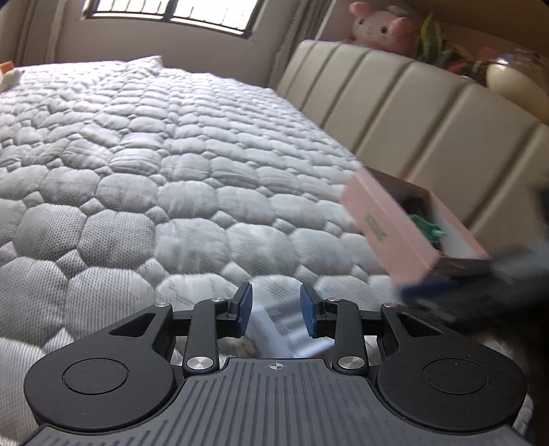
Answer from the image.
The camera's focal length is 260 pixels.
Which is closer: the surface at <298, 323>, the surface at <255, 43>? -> the surface at <298, 323>
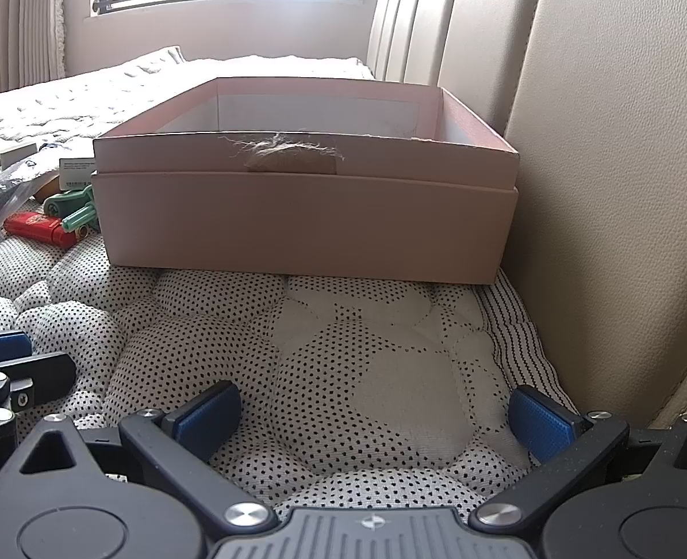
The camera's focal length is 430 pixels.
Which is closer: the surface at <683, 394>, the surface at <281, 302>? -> the surface at <683, 394>
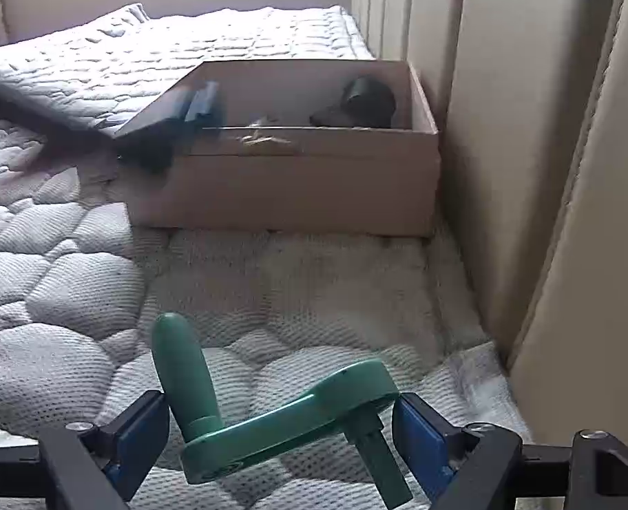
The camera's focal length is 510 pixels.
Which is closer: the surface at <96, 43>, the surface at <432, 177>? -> the surface at <432, 177>
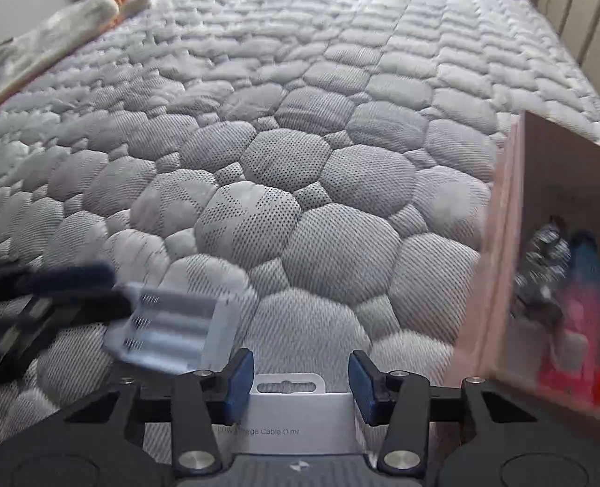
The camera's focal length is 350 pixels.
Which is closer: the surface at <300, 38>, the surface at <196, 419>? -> the surface at <196, 419>
